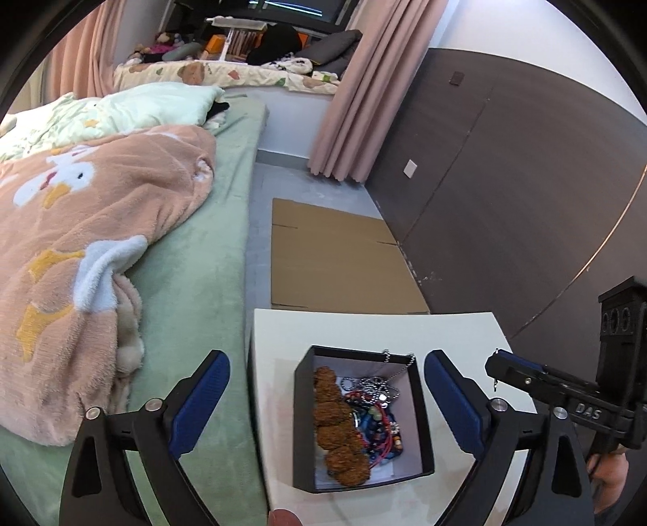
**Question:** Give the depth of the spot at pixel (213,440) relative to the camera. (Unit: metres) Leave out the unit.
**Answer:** 0.166

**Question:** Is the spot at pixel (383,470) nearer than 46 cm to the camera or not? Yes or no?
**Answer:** yes

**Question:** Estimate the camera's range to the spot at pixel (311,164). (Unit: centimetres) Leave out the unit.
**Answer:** 148.3

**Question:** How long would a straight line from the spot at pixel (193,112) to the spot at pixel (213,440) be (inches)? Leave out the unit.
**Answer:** 27.2

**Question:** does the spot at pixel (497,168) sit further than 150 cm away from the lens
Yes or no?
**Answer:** no

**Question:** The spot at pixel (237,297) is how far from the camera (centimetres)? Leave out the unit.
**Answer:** 28.1

